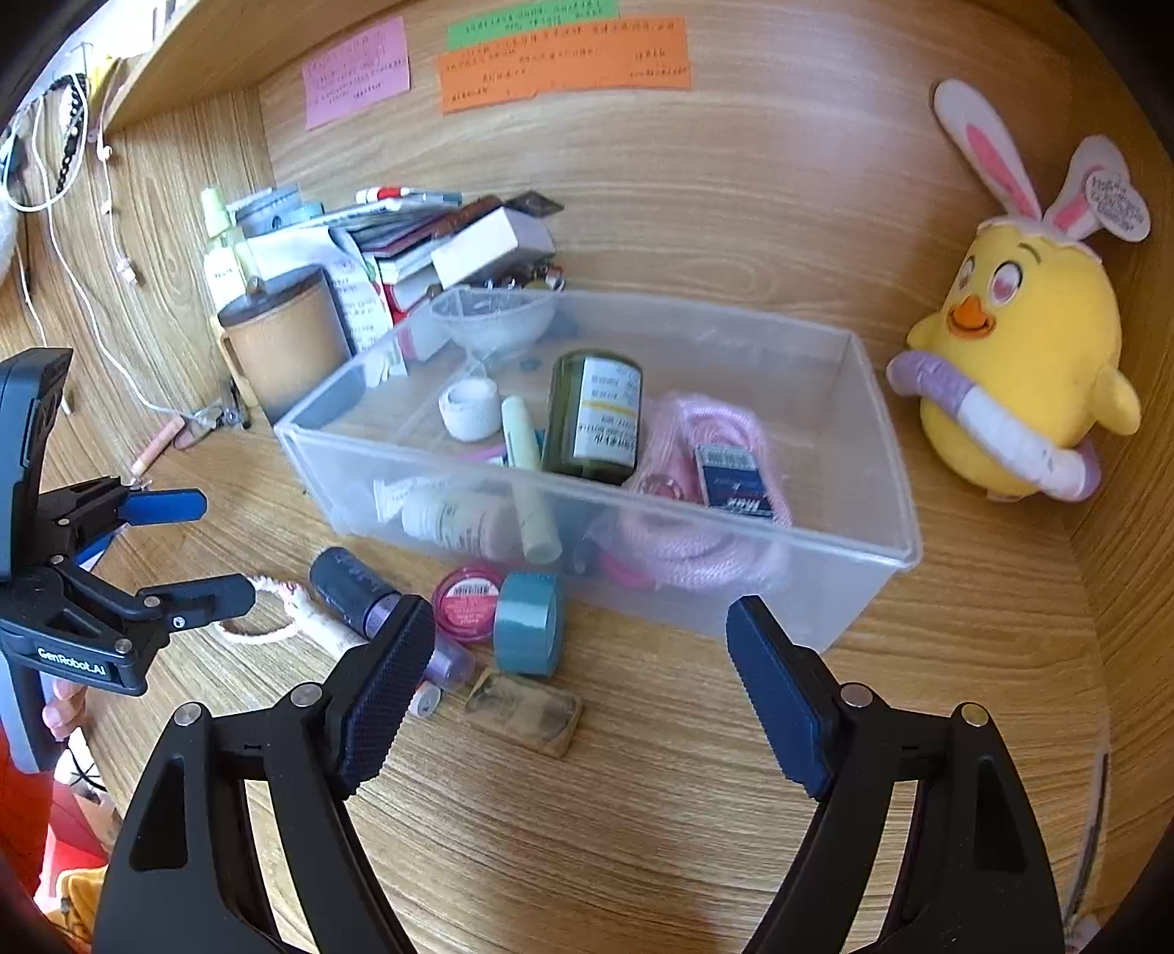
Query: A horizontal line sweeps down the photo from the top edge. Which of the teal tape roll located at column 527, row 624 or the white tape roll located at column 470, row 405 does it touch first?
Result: the white tape roll
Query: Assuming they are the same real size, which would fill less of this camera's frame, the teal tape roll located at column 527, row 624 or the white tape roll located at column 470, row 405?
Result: the white tape roll
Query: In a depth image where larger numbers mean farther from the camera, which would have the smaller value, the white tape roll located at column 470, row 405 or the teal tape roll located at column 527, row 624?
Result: the teal tape roll
